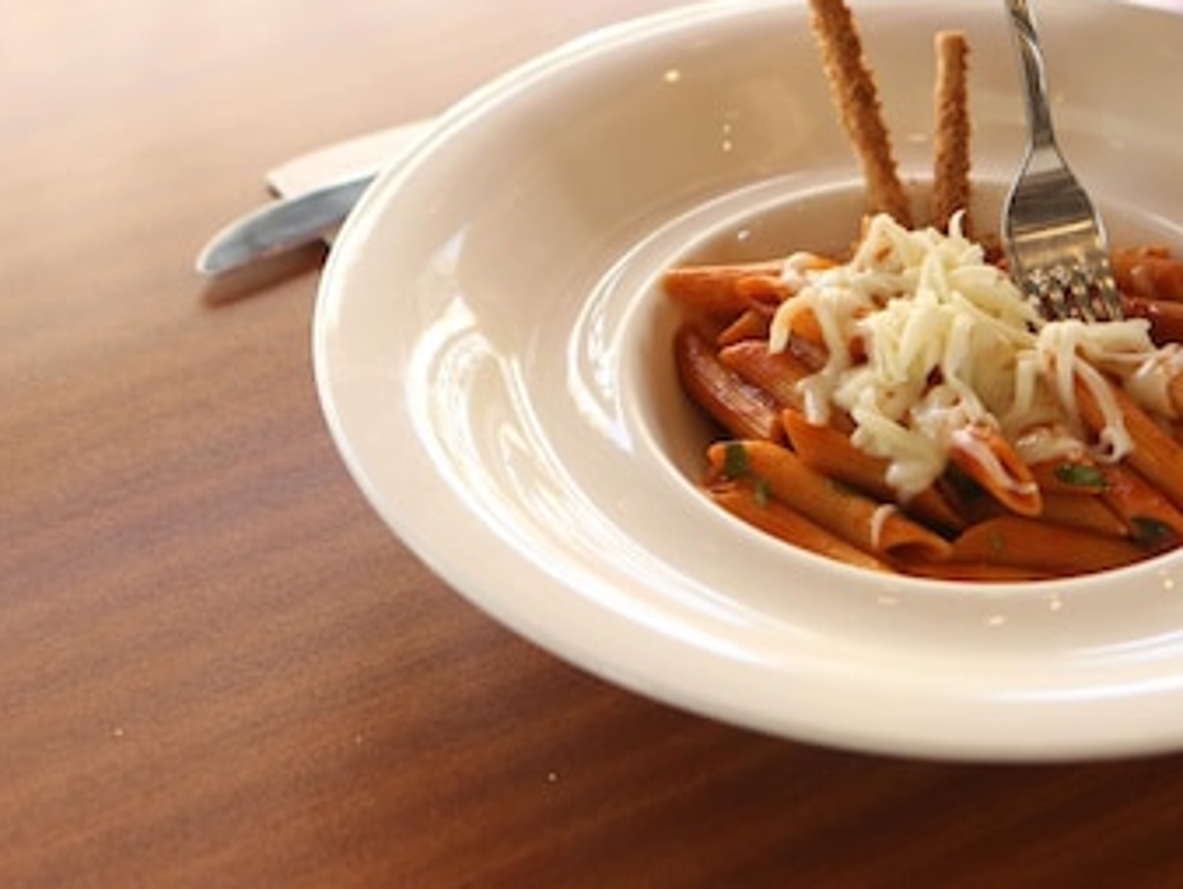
**For my depth test, please say which of the knife and the surface at <194, 624> is the farther object. Answer in JSON.**
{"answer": "knife"}

**From the surface at <19, 113>, how far is the knife seen at <306, 201>? I need it in inches. Answer in JSON.**
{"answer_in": 4.2}

**does the fork seen at <1044, 173> sit further than 10in away from the lens
Answer in JSON.**
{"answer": true}

**does the camera sit more than 62in from the breadstick seen at <855, 96>
Answer in JSON.**
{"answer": false}

**Which object lies further away from the lens, the surface at <26, 509> or the surface at <19, 113>? Answer in JSON.**
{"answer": "surface at <19, 113>"}

**Depth to the surface at <558, 264>, please. I need it in inches. Answer in JSON.**
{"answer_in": 31.5}

